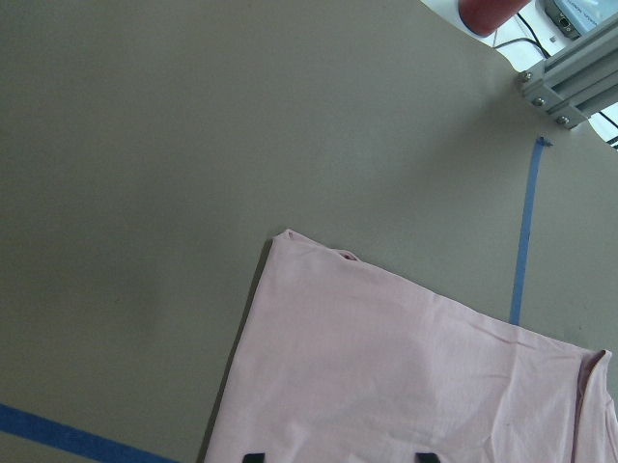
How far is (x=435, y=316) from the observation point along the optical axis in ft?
1.032

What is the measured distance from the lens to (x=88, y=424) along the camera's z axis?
0.211 metres

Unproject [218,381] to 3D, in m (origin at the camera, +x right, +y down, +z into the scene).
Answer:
(-0.049, 0.079, 0.242)

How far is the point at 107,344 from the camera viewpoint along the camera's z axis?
0.224m

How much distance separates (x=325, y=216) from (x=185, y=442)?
0.156 m

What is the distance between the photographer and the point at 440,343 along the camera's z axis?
0.310m

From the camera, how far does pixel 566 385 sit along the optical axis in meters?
0.351

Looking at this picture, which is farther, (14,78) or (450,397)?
(450,397)

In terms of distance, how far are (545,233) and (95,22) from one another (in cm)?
37.6

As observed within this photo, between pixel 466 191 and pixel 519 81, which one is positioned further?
pixel 519 81

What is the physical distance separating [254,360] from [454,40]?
1.101 ft

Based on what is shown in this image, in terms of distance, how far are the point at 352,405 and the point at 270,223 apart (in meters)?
0.121

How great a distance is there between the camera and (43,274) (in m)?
0.221

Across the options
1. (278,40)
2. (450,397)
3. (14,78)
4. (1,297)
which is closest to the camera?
(1,297)

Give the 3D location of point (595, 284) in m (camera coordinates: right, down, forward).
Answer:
(0.255, 0.045, 0.400)

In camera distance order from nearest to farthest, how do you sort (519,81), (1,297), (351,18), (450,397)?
(1,297) → (450,397) → (351,18) → (519,81)

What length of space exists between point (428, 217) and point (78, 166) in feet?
0.771

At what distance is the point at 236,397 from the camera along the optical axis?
241 millimetres

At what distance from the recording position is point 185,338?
0.789 ft

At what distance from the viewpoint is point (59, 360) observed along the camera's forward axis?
21.3 centimetres

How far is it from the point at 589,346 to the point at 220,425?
31.4 cm

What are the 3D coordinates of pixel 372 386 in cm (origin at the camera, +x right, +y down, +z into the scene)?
(3.9, 9.5, 27.9)
